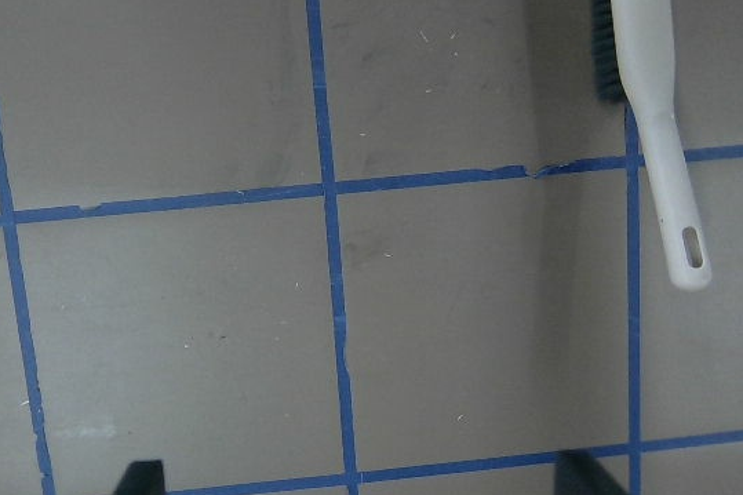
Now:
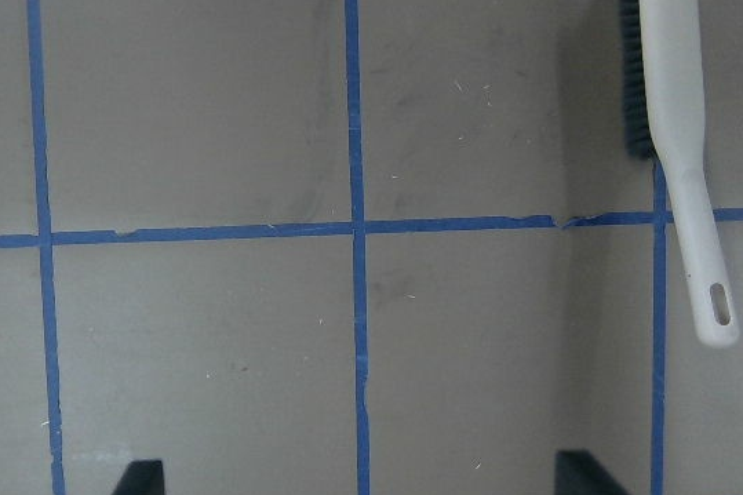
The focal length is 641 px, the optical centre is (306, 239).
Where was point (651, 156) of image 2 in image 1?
[621, 100]
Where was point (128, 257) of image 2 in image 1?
[96, 231]
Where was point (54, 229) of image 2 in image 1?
[16, 208]
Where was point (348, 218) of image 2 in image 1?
[318, 179]
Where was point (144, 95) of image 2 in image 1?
[98, 63]
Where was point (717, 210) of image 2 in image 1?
[688, 151]
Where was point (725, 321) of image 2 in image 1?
[698, 264]
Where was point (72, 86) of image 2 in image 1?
[22, 57]
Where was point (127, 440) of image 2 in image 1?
[109, 414]
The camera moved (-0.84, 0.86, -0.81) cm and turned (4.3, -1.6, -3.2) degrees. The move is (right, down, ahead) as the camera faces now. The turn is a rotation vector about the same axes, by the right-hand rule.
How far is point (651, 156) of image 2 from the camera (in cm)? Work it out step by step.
Same point in image 1: (621, 100)
Lens distortion: small
Without the rotation = (621, 100) rotated by (-4.3, 1.6, 3.2) degrees = (645, 166)
Parallax in y = 166 - 156 = 10 px
Pixels from centre = 166 - 239 = -73 px
Depth = (focal length * move down - pixels from centre * move ahead) / parallax = (641 * 0.86 - (-73) * (-0.81)) / 10 = (551.26 - 59.13) / 10 = 492.13 / 10 = 49.2 cm
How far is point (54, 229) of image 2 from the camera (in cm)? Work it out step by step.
Same point in image 1: (16, 208)
Lens distortion: small
Without the rotation = (16, 208) rotated by (-4.3, 1.6, 3.2) degrees = (39, 241)
Parallax in x = 39 - 54 = -15 px
Pixels from centre = 39 - 306 = -267 px
Depth = (focal length * move right - pixels from centre * move ahead) / parallax = (641 * (-0.84) - (-267) * (-0.81)) / (-15) = (-538.44 - 216.27) / (-15) = -754.71 / (-15) = 50.3 cm
